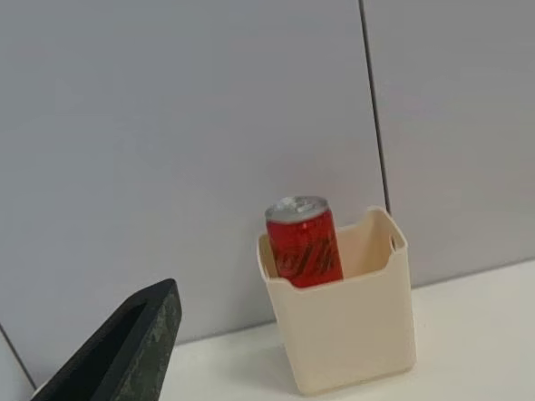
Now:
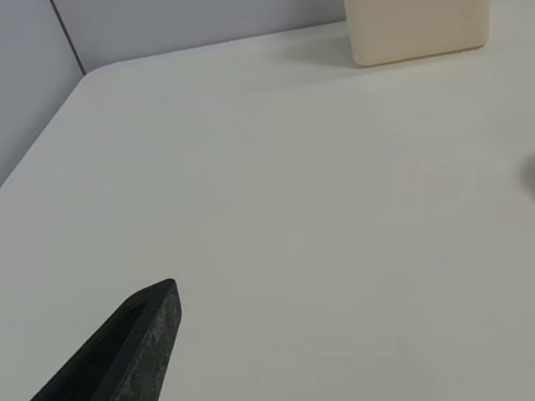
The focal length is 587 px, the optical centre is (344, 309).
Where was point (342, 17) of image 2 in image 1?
[276, 322]
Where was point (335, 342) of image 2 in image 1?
out of view
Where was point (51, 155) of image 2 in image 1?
out of view
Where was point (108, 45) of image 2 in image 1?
[55, 358]
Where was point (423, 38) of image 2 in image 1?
[358, 366]
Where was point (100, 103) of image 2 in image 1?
out of view
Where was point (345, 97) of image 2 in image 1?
out of view
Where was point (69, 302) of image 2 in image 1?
out of view
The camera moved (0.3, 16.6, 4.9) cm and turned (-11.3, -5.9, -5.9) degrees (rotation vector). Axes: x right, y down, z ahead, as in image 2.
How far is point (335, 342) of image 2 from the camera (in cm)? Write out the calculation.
Match in image 1: out of view, so can't triangulate
Estimated depth ≈ 25.1 cm
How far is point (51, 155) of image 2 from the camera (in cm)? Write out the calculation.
Match in image 1: out of view, so can't triangulate
Estimated depth ≈ 44.4 cm
